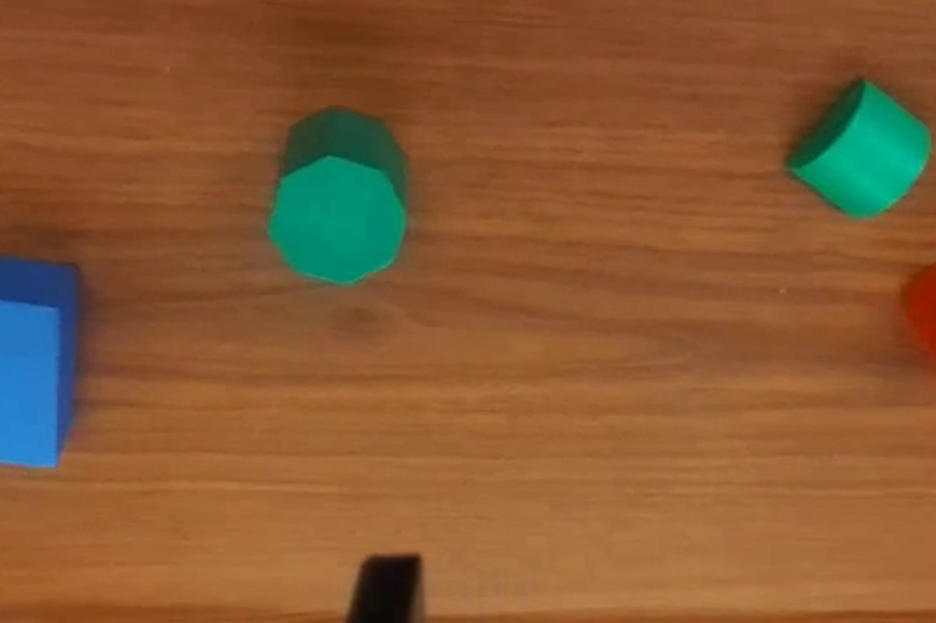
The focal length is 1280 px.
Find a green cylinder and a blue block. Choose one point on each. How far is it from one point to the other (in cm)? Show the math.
Green cylinder: pixel (337, 225), depth ~ 36.6 cm
Blue block: pixel (13, 383), depth ~ 39.3 cm
Difference across the image ~ 11.3 cm
Depth difference = 39.3 - 36.6 = 2.7 cm
Straight-line distance = sqrt(difference across the image**2 + depth difference**2) = sqrt(11.3**2 + 2.7**2) = 11.6 cm
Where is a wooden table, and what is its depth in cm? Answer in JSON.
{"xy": [561, 506], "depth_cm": 48.1}
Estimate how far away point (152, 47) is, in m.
0.371
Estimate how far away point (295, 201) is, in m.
0.362
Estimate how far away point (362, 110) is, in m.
0.390
